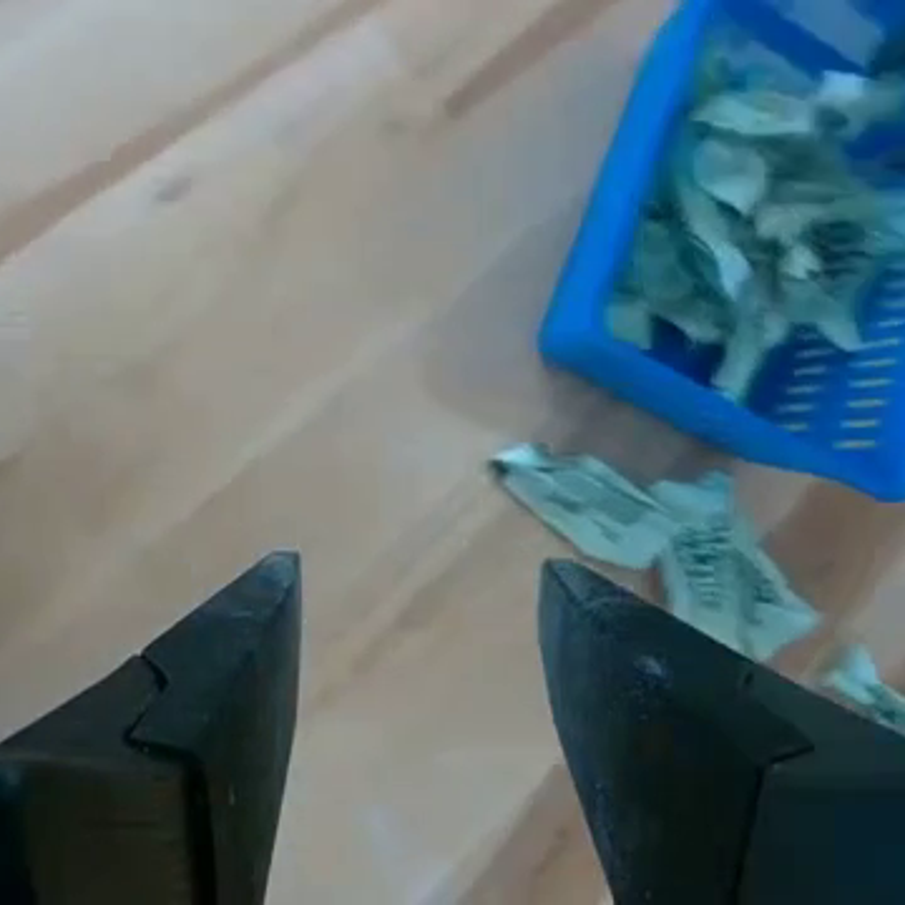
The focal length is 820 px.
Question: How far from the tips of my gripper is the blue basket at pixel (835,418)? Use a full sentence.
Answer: From the fingertips, the distance to the blue basket at pixel (835,418) comes to 0.208 metres.

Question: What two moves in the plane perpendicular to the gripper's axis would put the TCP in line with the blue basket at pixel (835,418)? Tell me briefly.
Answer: It's 0.142 metres right and 0.020 metres down.

